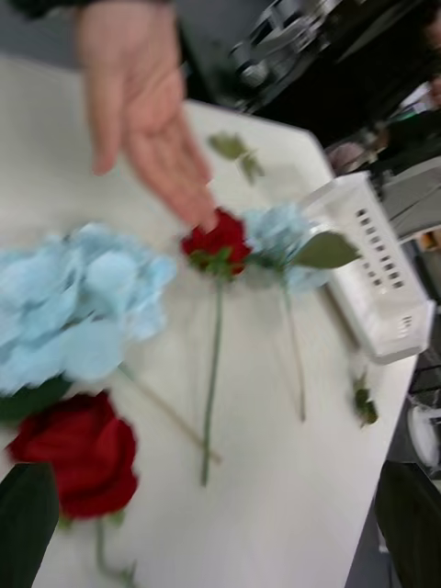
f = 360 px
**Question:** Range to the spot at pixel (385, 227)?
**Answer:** From where the picture was taken, the spot at pixel (385, 227) is about 34.6in away.

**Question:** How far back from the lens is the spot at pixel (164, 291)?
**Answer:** The spot at pixel (164, 291) appears at a camera distance of 16.1in.

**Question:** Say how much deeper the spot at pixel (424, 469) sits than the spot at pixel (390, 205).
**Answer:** The distance from the camera to the spot at pixel (424, 469) exceeds that to the spot at pixel (390, 205) by 52.1in.

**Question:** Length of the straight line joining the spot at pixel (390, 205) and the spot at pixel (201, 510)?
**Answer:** The distance of the spot at pixel (390, 205) from the spot at pixel (201, 510) is about 52.2in.

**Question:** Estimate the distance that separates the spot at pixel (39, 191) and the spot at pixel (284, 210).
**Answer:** Taking depth into account, the spot at pixel (39, 191) and the spot at pixel (284, 210) are 12.6in apart.

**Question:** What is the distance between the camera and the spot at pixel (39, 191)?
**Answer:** From the lens, the spot at pixel (39, 191) is about 13.4in away.

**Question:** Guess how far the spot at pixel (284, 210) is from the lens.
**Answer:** The distance between the lens and the spot at pixel (284, 210) is 20.4in.

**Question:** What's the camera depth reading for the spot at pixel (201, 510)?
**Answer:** The camera is separated from the spot at pixel (201, 510) by 13.4in.

